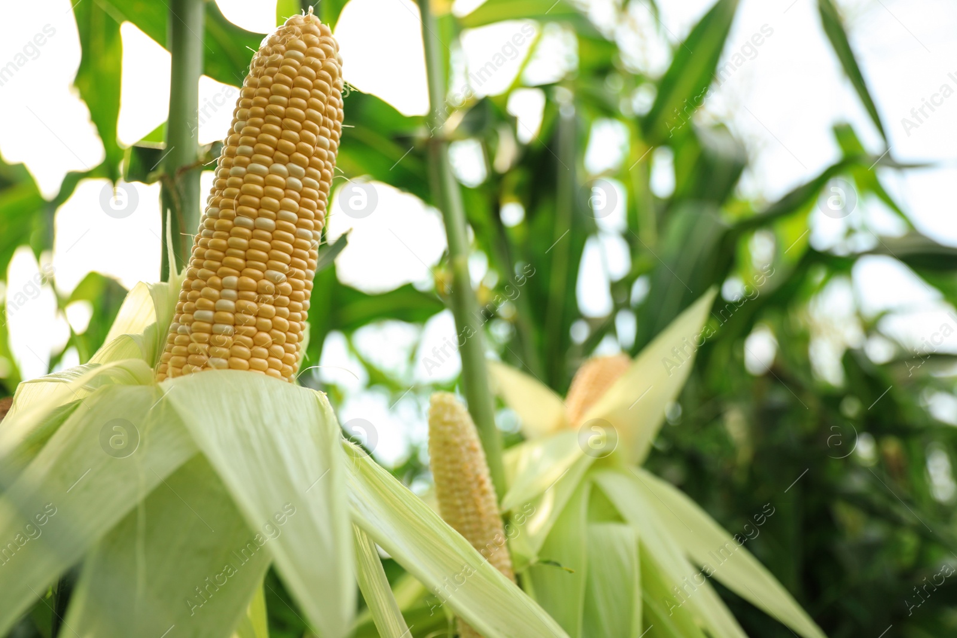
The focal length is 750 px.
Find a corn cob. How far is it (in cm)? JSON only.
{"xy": [262, 213], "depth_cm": 30.6}
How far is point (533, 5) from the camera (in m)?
0.661
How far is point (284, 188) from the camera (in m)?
0.309
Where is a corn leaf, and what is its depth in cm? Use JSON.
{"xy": [652, 382], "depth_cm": 49.4}
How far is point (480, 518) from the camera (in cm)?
37.5
